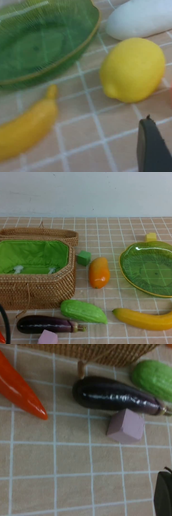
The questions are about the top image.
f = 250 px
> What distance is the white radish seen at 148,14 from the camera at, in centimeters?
35
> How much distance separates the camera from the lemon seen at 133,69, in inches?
10
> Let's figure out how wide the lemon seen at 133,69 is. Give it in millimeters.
66
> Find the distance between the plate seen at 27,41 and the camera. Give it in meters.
0.47
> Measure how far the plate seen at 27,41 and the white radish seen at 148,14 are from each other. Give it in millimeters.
226
